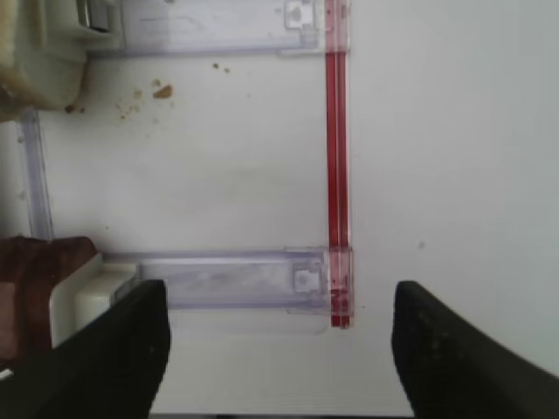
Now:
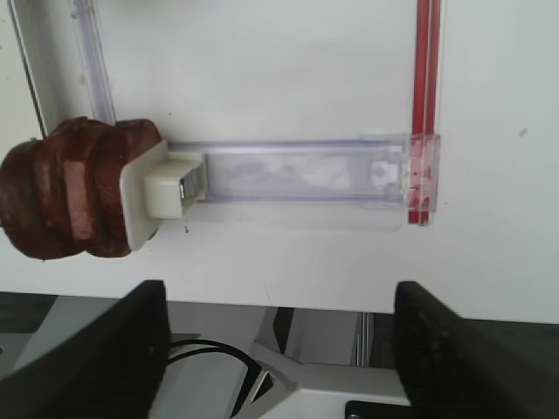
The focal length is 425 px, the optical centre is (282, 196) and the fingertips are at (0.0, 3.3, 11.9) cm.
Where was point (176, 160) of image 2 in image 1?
[110, 272]
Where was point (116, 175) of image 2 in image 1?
[46, 295]
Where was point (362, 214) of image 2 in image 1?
[289, 319]
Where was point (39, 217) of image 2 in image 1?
out of view
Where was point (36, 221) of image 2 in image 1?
out of view
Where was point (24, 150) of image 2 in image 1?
out of view
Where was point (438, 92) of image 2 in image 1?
[348, 211]
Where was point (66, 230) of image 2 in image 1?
out of view
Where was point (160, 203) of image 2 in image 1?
[89, 319]
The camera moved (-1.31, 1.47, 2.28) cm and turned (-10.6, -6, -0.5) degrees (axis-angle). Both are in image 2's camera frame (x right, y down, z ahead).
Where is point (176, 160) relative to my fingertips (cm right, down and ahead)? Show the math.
Match in image 1: (110, 272)
Lens distortion: small
Corrected for the turn = (110, 272) rotated by (10.6, 6, 0.5) degrees = (162, 190)
Parallax in y = 190 - 160 = 30 px
Pixels from centre = 190 - 196 = -6 px
Depth = (focal length * move down - pixels from centre * move ahead) / parallax = (425 * 1.47 - (-6) * 2.28) / 30 = (624.75 - (-13.68)) / 30 = 638.43 / 30 = 21.3 cm
Right of the camera = (x - centre x) * depth / focal length = (176 - 282) * 21.3 / 425 = -5.3 cm
Down from the camera = (y - centre y) * depth / focal length = (160 - 196) * 21.3 / 425 = -1.8 cm
Offset = (right, down, depth) - fingertips = (-5.3, -1.8, 21.3) - (0.0, 3.3, 11.9) = (-5.3, -5.1, 9.4) cm
Between the fingers? no
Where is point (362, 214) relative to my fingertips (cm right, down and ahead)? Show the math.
Match in image 1: (289, 319)
Lens distortion: small
Corrected for the turn = (289, 319) rotated by (10.6, 6, 0.5) degrees = (332, 238)
Parallax in x = 332 - 362 = -30 px
Pixels from centre = 332 - 282 = 50 px
Depth = (focal length * move right - pixels from centre * move ahead) / parallax = (425 * (-1.31) - 50 * 2.28) / (-30) = (-556.75 - 114) / (-30) = -670.75 / (-30) = 22.4 cm
Right of the camera = (x - centre x) * depth / focal length = (362 - 282) * 22.4 / 425 = 4.2 cm
Down from the camera = (y - centre y) * depth / focal length = (214 - 196) * 22.4 / 425 = 0.9 cm
Offset = (right, down, depth) - fingertips = (4.2, 0.9, 22.4) - (0.0, 3.3, 11.9) = (4.2, -2.4, 10.5) cm
Between the fingers? no
